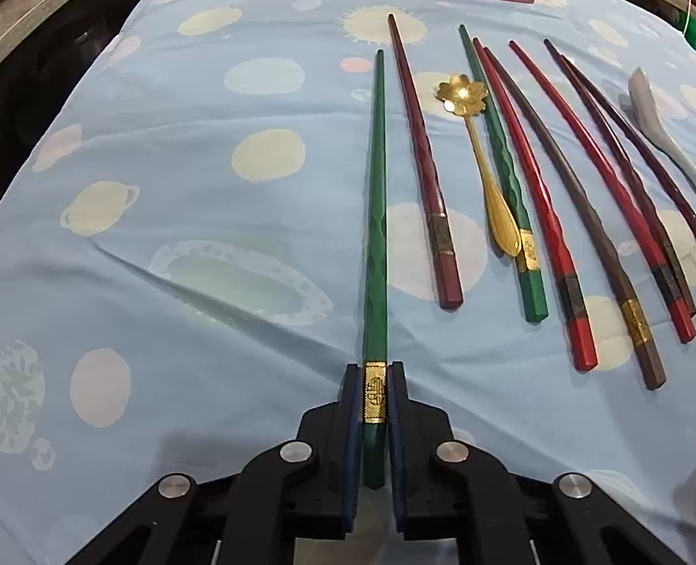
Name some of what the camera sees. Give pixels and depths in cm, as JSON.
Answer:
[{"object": "blue spotted tablecloth", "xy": [166, 265], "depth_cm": 15.0}, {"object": "gold flower-ended spoon", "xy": [476, 162], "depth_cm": 18.0}]

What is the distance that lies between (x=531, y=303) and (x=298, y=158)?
0.120m

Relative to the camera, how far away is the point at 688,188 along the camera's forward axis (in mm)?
183

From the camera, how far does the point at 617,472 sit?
0.111 metres

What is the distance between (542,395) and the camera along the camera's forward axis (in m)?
0.127

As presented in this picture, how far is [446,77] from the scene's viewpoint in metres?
0.214

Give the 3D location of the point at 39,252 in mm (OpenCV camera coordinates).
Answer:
(-154, -13, 153)

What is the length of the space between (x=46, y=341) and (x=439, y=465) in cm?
16.0

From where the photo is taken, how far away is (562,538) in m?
0.049

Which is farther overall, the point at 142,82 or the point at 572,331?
the point at 142,82

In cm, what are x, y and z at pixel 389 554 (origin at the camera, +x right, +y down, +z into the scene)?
(1.1, 8.5, 10.3)

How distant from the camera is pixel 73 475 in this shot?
0.109 metres

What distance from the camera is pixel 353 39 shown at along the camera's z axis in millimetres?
235

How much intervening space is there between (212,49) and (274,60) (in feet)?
0.175

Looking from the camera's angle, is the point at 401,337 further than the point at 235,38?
No

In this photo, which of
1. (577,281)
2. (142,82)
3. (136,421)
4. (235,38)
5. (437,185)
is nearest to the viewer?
(136,421)

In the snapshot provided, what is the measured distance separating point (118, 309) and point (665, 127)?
0.358 m

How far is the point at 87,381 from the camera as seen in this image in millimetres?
126
